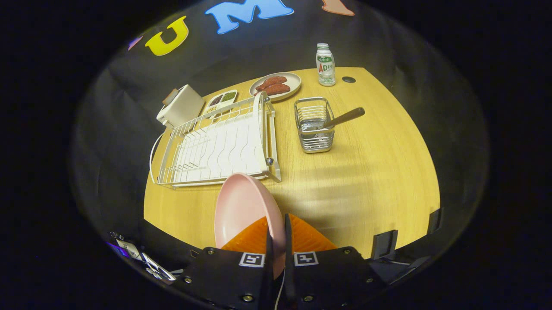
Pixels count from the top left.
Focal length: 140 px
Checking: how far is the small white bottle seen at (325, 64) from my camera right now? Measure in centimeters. ~31.9 centimetres
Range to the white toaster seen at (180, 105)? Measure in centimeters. ~43.2 centimetres
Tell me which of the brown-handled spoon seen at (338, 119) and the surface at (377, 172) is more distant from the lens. The surface at (377, 172)
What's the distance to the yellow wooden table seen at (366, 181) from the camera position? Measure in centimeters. ~24.7 centimetres
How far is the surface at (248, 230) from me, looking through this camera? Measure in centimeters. ~10.3 centimetres
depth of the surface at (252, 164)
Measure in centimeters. ~33.9 centimetres
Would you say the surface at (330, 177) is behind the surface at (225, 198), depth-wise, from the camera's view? Yep
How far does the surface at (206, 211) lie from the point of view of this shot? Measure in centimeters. ~31.2 centimetres
